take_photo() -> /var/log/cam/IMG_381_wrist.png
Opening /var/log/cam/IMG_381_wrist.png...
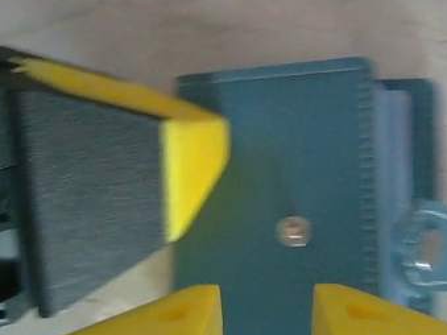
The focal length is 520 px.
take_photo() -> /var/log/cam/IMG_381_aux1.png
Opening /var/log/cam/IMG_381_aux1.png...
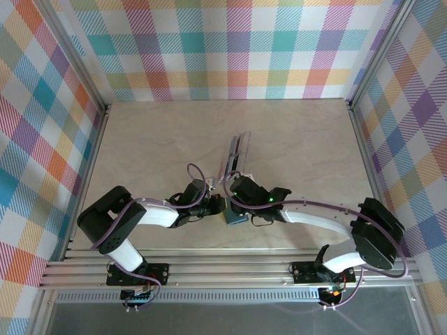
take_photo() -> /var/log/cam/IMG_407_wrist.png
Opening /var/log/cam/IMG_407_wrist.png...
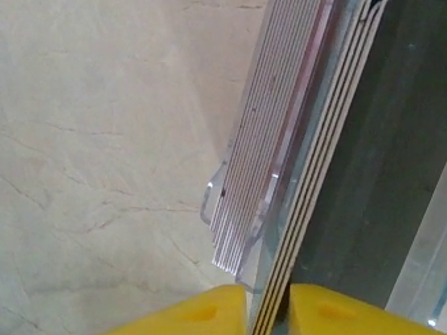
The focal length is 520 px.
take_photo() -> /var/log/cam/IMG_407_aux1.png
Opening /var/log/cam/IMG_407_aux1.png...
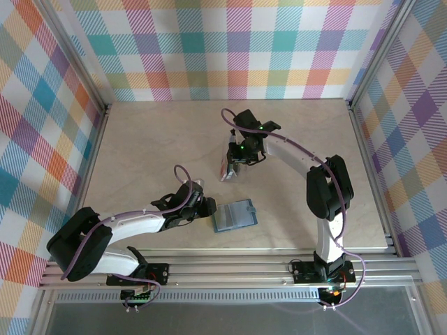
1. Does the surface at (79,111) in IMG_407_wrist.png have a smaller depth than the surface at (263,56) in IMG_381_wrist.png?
no
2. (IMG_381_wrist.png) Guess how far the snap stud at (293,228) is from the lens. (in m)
0.157 m
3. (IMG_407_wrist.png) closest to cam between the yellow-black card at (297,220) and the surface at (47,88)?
the yellow-black card at (297,220)
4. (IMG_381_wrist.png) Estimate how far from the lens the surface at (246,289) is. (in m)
0.164 m
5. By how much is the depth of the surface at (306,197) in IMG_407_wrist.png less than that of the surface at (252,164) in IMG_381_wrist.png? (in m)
0.076 m
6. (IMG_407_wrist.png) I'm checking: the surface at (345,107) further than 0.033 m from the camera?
yes
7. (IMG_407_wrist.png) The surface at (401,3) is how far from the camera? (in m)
0.075 m
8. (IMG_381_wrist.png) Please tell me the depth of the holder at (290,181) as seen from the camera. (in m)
0.158 m
